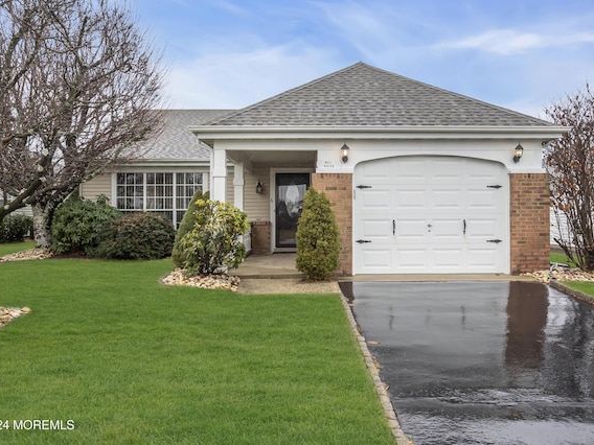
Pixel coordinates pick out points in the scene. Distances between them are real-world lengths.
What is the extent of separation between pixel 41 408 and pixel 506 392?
3.59 m

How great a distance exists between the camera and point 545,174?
10296 mm

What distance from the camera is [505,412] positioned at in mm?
3723

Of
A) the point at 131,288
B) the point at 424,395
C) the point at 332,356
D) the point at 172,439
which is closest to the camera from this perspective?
the point at 172,439

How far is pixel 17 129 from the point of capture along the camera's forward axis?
7078 mm

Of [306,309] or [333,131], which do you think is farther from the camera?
[333,131]

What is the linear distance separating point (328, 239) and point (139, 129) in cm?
685

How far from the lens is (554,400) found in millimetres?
3941

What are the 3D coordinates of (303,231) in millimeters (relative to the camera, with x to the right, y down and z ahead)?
(129, 168, 9538)

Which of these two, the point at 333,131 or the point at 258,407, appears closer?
the point at 258,407

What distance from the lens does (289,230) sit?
15.7 meters

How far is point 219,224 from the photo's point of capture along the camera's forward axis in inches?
375

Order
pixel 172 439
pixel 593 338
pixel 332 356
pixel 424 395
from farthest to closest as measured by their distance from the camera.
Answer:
pixel 593 338 > pixel 332 356 > pixel 424 395 > pixel 172 439

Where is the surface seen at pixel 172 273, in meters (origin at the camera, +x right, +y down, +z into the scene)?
(-2.61, 1.06, 10.56)

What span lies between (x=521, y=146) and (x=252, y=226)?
796 centimetres

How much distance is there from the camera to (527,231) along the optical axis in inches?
406

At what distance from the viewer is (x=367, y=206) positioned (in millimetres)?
10552

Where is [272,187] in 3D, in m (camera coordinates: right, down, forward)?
(-0.76, -1.08, 15.60)

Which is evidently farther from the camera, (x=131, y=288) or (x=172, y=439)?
(x=131, y=288)

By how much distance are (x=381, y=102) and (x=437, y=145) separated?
1833 millimetres

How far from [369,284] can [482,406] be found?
572cm

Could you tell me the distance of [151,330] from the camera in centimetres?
603

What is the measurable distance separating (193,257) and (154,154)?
27.2ft
